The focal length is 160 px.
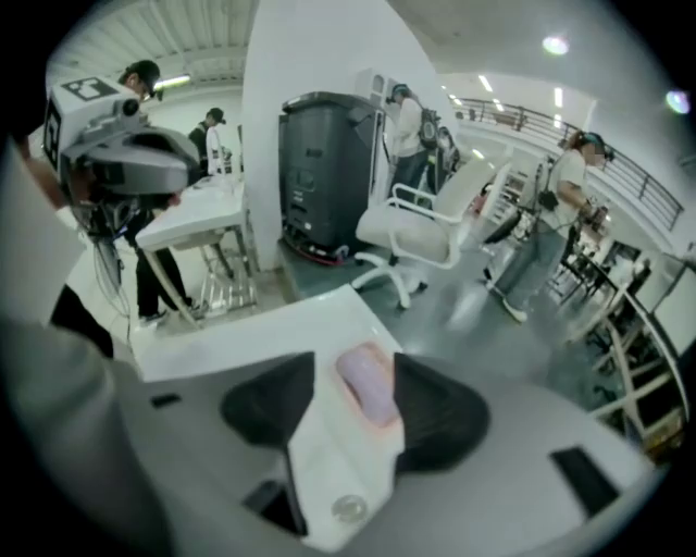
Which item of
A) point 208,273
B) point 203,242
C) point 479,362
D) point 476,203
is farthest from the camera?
point 476,203

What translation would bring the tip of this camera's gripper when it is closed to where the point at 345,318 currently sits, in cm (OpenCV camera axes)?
(-0.9, 2.6, 17.8)

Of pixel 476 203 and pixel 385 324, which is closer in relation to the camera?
pixel 385 324

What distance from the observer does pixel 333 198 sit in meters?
0.896

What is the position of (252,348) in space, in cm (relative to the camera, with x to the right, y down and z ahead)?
(-15.6, 11.5, 21.3)

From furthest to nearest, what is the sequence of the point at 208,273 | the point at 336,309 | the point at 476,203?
the point at 476,203 > the point at 208,273 > the point at 336,309

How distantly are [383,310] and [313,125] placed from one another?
113.0cm

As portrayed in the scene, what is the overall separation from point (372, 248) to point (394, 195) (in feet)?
1.729

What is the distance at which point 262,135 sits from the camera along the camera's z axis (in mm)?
822

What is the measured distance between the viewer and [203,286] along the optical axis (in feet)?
2.967

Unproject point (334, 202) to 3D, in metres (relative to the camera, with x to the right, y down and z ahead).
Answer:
(-0.119, -0.425, 0.917)

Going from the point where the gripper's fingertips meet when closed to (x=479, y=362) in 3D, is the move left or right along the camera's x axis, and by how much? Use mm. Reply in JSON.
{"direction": "right", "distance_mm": 728}

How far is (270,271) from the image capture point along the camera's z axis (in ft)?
4.876

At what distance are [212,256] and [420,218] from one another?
5.465 ft

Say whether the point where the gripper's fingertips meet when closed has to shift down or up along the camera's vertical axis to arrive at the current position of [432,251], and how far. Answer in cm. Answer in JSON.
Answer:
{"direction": "up", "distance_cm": 15.3}

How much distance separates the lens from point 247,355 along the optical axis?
205 millimetres

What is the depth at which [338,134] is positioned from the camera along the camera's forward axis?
689 mm

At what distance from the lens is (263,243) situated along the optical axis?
1.298 metres

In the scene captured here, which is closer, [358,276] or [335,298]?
[335,298]

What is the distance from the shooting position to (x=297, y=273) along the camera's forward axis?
1.086m

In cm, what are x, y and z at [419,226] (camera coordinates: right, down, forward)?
(32.0, -23.4, 75.4)

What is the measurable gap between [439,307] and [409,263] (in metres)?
0.470

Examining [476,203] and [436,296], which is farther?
[476,203]

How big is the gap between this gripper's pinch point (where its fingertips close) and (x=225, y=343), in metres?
0.229

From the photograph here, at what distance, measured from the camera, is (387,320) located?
902 mm

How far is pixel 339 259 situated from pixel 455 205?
2.557ft

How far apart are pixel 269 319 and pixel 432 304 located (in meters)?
1.051
